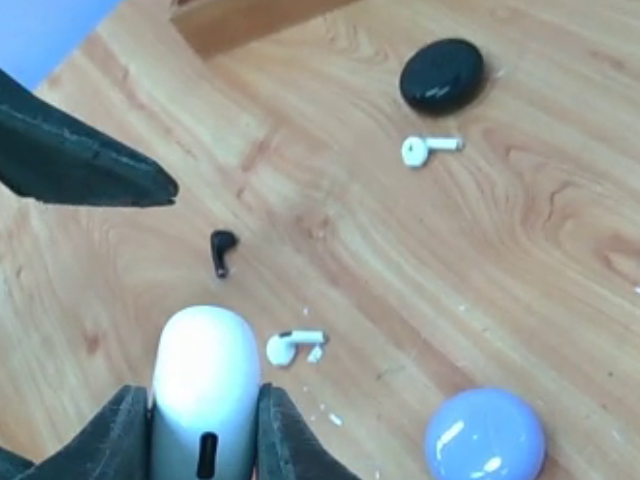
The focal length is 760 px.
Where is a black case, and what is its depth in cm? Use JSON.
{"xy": [445, 74], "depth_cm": 42.3}
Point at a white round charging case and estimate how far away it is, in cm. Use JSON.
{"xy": [205, 409], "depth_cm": 13.3}
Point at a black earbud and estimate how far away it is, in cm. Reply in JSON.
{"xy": [221, 240], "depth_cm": 47.6}
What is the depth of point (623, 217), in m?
0.345
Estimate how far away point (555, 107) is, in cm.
39.5
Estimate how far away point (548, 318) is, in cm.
34.2
